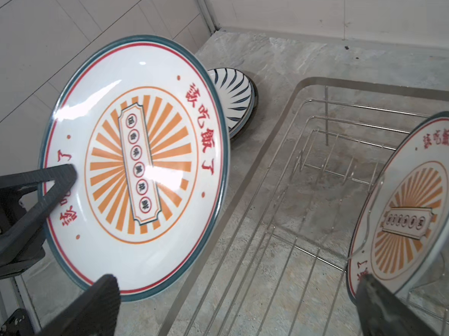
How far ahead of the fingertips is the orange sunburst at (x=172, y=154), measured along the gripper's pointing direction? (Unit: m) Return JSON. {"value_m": 0.10}
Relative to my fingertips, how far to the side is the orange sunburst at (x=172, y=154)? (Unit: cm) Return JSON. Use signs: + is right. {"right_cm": -5}
